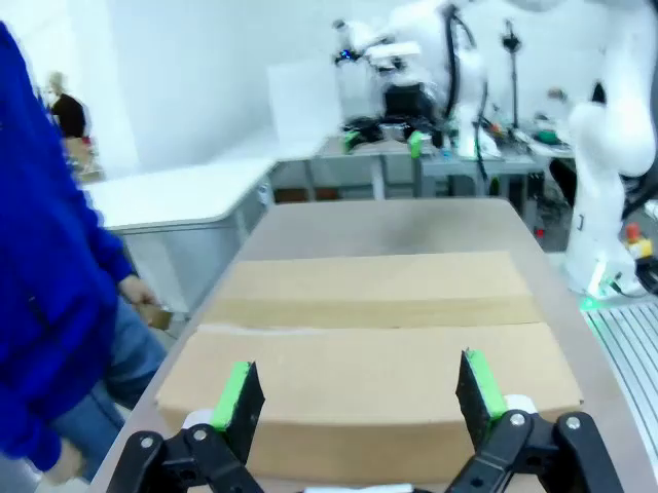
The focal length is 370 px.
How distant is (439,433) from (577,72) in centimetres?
358.9

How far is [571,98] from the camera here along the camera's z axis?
265.8 centimetres

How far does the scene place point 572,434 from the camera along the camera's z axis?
0.252ft

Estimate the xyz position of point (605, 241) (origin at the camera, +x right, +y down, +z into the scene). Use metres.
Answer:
(0.565, -0.021, 0.619)

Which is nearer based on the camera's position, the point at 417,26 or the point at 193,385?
the point at 193,385

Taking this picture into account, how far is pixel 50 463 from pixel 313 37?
10.462ft

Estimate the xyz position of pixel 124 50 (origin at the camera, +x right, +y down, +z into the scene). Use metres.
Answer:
(-0.996, -0.982, 1.441)

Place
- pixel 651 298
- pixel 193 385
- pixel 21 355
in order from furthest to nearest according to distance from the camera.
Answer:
pixel 651 298, pixel 21 355, pixel 193 385

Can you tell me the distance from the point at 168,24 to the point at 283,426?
219.4 centimetres

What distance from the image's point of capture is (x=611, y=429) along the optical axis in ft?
0.93

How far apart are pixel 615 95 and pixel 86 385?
1.03 metres

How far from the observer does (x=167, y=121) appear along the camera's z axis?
1823 millimetres

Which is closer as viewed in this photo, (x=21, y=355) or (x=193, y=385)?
(x=193, y=385)

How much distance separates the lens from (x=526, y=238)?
0.66 m

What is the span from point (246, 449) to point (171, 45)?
223.4 cm

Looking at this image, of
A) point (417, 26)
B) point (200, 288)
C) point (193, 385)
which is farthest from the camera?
point (200, 288)

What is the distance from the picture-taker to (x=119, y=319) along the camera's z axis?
1.983 feet

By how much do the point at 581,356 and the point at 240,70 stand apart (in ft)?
9.12

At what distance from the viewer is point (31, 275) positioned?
1.247ft

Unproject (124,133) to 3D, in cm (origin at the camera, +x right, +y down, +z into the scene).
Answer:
(-100.7, -58.8, 158.7)

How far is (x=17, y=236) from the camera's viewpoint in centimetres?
35.7

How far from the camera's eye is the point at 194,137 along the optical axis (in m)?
2.08

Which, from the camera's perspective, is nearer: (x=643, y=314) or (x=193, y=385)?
(x=193, y=385)
